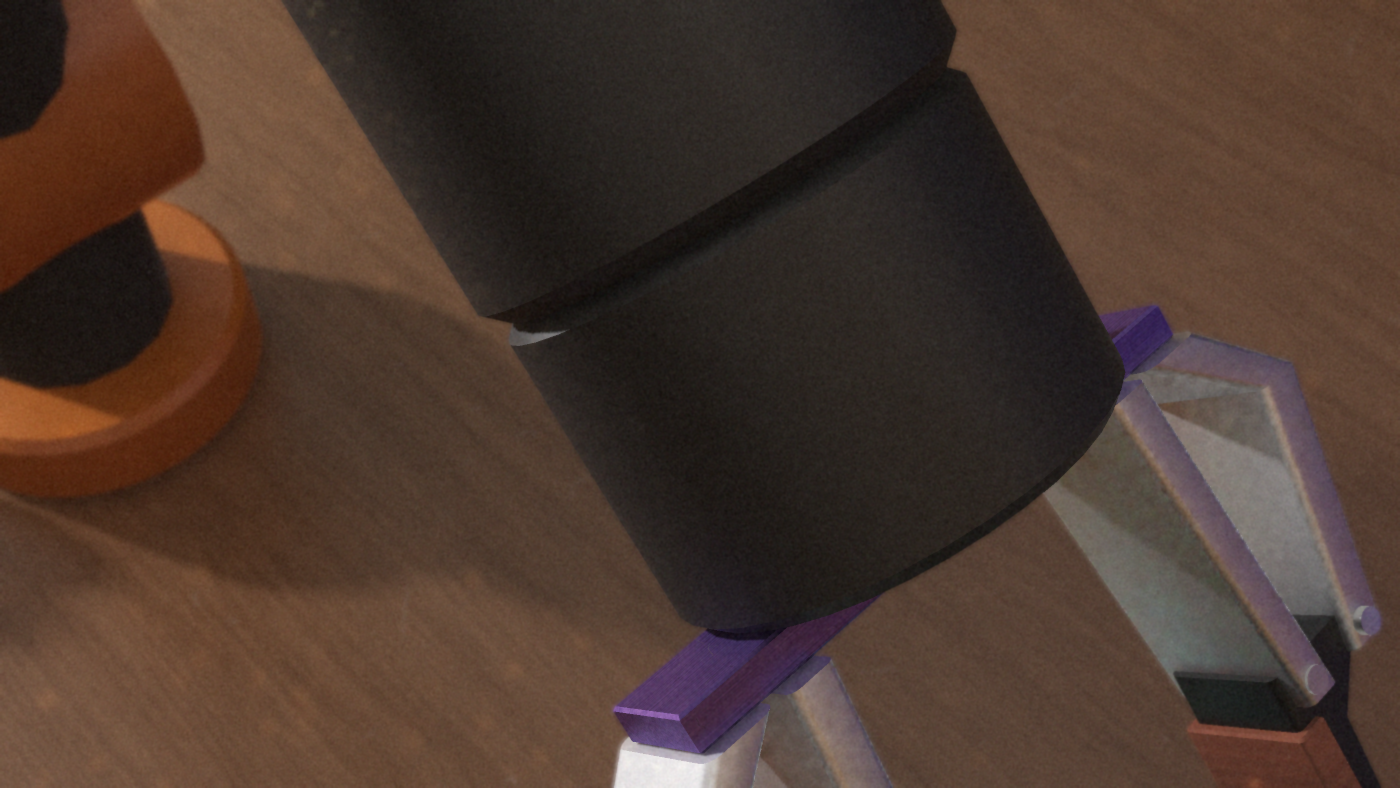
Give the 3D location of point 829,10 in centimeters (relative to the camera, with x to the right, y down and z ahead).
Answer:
(1.5, -4.4, 20.1)

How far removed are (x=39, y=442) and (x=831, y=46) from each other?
1.628 ft

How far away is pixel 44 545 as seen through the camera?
0.639m

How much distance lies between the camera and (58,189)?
559mm

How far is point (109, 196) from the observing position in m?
0.578

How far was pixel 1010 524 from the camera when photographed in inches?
25.00

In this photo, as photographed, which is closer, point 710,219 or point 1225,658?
point 710,219

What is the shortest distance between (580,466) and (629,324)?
450 mm

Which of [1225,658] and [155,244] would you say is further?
[155,244]

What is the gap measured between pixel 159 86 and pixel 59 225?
2.21 inches

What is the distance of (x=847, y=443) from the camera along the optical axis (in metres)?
0.207

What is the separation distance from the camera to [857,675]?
59.9 centimetres

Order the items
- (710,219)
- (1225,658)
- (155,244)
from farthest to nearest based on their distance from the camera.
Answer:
(155,244) > (1225,658) > (710,219)

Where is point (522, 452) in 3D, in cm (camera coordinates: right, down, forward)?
(-6.7, 2.2, 65.9)

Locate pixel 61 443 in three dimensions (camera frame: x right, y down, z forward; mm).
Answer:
(-229, 18, 625)

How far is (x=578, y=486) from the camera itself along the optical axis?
0.649 metres

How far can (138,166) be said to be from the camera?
0.578 m

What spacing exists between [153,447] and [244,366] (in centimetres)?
4.8

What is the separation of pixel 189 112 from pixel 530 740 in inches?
9.39

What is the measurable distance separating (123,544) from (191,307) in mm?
92

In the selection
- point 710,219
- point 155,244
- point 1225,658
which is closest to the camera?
point 710,219

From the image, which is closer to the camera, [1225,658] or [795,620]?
[795,620]

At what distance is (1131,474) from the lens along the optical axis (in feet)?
0.837
